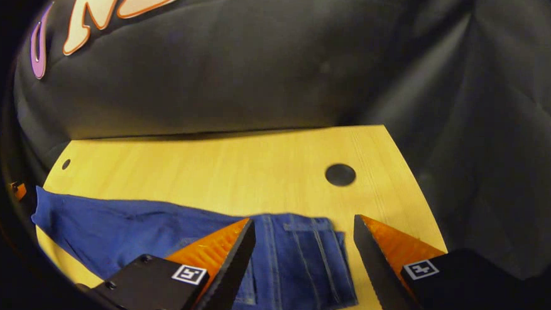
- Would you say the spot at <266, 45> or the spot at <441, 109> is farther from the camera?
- The spot at <441, 109>
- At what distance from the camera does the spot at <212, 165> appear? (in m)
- ~0.360 m
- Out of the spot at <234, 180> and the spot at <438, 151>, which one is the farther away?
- The spot at <438, 151>
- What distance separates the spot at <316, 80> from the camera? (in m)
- ~0.324 m
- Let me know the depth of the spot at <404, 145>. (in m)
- ~0.428 m
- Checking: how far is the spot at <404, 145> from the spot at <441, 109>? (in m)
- ~0.144 m
